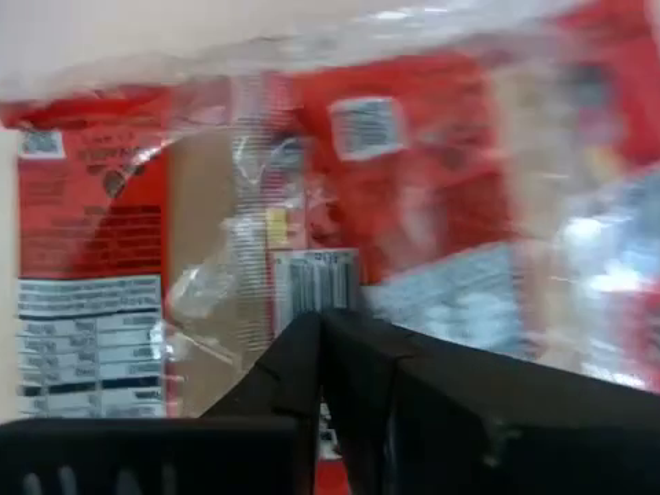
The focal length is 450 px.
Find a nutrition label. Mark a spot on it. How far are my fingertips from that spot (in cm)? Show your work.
Where the fingertips would meet: at (316, 330), depth ≈ 11.0 cm
Nutrition label: at (92, 349), depth ≈ 11.5 cm
Forward = object depth - fingertip depth = 11.5 - 11.0 = 0.5 cm
Right of the fingertips ≈ -5.7 cm
Down from the fingertips ≈ 0.6 cm
Distance = √(forward² + right² + down²) = √(0.5² + (-5.7)² + 0.6²) = 5.8 cm
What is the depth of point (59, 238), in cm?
11.7
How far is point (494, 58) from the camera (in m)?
0.126
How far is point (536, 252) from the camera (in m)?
0.120
